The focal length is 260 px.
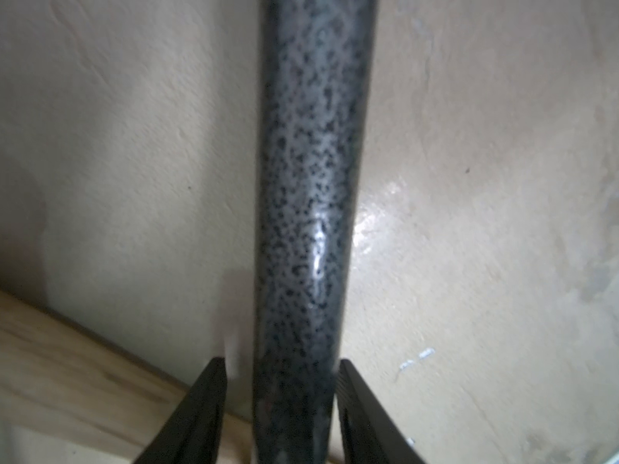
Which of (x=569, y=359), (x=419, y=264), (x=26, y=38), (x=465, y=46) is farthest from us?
(x=569, y=359)

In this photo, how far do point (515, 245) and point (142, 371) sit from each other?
14.7 cm

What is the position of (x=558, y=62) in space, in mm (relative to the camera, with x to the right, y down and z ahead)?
(77, -50, 88)

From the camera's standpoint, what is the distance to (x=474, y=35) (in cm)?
8.1

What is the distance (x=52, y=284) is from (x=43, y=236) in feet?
0.05

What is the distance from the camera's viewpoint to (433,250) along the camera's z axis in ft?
0.34

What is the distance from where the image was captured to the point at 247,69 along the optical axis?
0.07 meters

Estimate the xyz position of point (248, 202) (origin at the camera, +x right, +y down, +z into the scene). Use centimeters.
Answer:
(-2.0, -0.9, 8.3)

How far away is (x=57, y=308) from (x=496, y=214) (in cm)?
16.0

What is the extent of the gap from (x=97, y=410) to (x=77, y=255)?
0.05m

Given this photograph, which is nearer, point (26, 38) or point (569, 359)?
point (26, 38)

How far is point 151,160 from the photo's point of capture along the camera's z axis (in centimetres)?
7.4

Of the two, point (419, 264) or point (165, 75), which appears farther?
point (419, 264)

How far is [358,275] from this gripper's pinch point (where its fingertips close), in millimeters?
43

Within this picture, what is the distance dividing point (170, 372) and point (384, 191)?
0.10 metres

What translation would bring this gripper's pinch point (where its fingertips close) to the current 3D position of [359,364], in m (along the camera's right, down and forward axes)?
(0.030, 0.004, 0.017)

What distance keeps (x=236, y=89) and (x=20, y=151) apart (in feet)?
0.21

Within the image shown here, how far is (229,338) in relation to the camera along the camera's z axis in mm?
98

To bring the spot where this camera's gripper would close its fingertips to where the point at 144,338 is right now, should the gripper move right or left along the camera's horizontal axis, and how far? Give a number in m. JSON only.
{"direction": "left", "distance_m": 0.052}

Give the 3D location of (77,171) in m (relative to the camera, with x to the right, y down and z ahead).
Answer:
(-0.070, -0.017, 0.071)

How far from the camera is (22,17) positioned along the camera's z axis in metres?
0.06

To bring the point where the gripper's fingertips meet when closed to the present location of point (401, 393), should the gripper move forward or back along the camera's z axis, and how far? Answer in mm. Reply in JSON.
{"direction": "forward", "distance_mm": 27}

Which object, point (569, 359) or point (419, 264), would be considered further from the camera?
point (569, 359)

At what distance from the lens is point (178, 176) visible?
0.252ft

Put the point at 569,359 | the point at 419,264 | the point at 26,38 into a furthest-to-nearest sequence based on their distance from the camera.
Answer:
the point at 569,359, the point at 419,264, the point at 26,38

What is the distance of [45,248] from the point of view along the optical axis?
0.08m

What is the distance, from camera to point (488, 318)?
0.385 ft
